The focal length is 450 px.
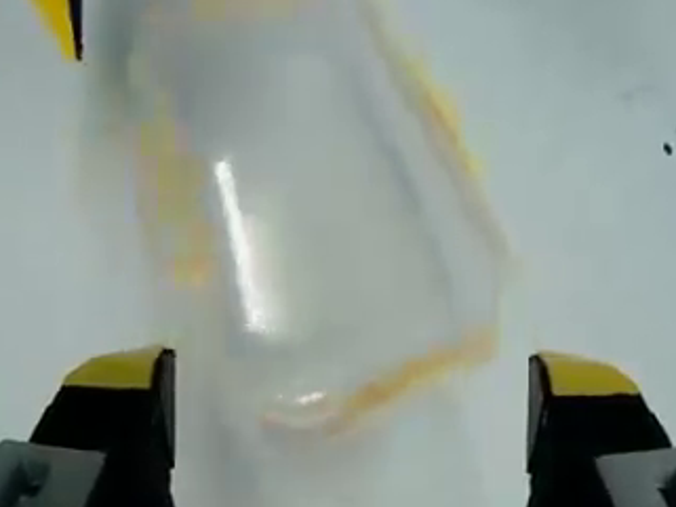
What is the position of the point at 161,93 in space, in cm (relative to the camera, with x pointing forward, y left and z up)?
(22.7, 10.1, 8.7)

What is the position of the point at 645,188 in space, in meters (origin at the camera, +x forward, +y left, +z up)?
(0.263, -0.220, 0.036)

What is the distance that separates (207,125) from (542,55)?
0.238 meters

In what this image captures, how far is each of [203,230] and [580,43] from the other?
31.1 cm

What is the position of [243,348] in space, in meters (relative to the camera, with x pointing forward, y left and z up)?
(0.205, 0.044, -0.046)

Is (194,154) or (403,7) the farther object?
(403,7)

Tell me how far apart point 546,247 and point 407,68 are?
0.137 meters

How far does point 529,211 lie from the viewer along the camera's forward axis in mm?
243

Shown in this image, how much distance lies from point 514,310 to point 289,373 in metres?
0.121

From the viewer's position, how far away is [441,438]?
0.679 ft

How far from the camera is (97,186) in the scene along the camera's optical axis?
210 millimetres

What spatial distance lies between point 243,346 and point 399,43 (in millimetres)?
203

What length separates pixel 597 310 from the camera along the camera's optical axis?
0.234 m

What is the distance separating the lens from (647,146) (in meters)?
0.273

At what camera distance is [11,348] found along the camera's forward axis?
18.4 centimetres

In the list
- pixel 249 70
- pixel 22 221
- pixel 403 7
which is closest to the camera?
pixel 22 221

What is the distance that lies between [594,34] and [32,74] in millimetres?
426

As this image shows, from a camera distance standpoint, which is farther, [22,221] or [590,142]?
[590,142]

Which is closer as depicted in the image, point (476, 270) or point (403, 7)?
point (476, 270)

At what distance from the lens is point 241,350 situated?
0.204 meters

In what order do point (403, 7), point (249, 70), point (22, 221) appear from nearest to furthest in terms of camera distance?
point (22, 221) → point (249, 70) → point (403, 7)

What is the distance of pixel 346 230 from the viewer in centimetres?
22.5

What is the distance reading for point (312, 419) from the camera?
0.201 meters
